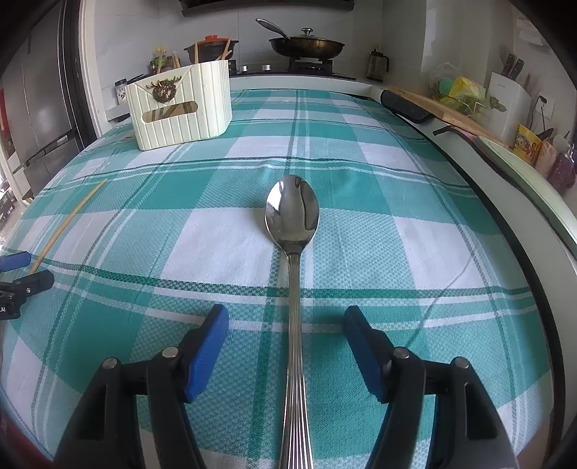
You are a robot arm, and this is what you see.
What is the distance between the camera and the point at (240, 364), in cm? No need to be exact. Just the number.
10

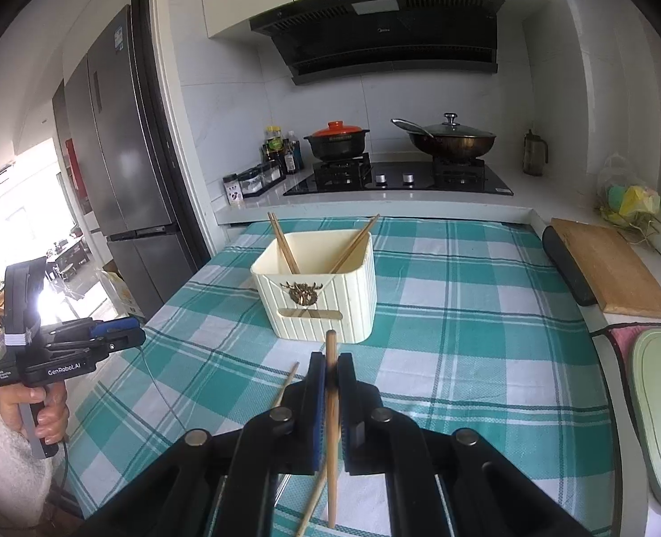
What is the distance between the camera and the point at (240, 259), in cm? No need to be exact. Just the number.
70

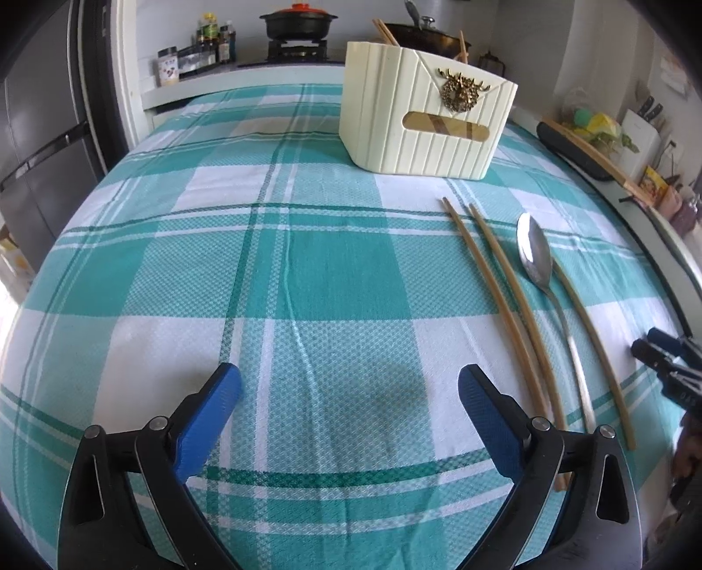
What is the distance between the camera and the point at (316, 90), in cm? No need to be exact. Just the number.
47

